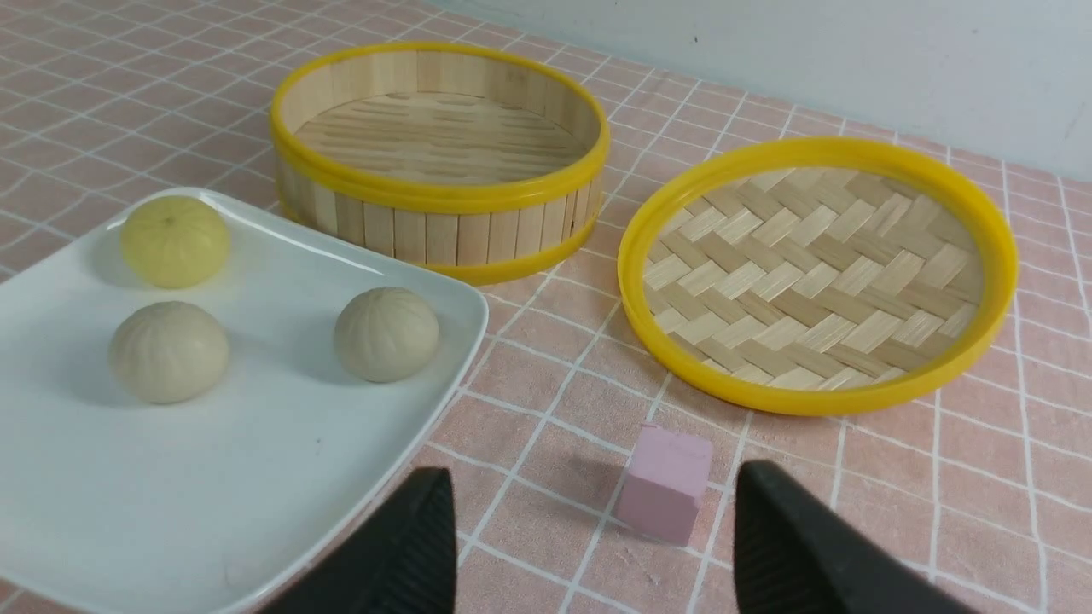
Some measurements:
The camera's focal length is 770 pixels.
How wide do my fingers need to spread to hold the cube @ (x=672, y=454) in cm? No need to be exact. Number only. 3
